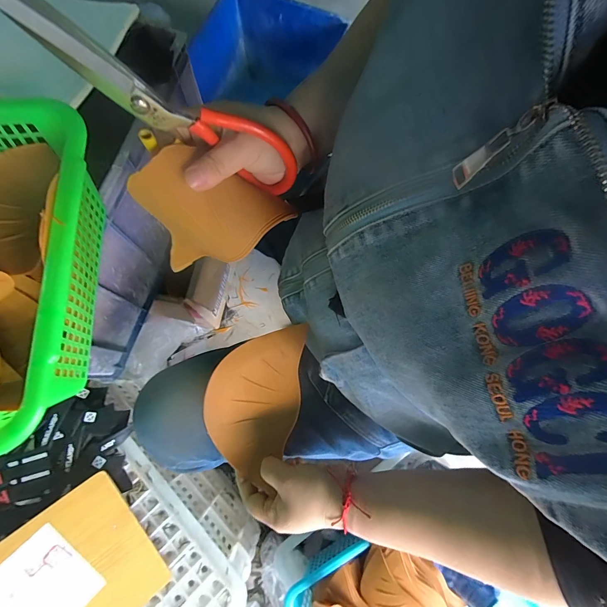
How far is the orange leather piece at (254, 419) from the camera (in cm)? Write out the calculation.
Endpoints: (301, 323), (249, 481)
Real size: about 18.8 cm
Apparent size = sqrt((301 - 249)^2 + (481 - 323)^2) = 166 px
Focal length: about 320 px
Distance = focal length * real size / apparent size = 320 * 18.8 / 166 = 36.2 cm
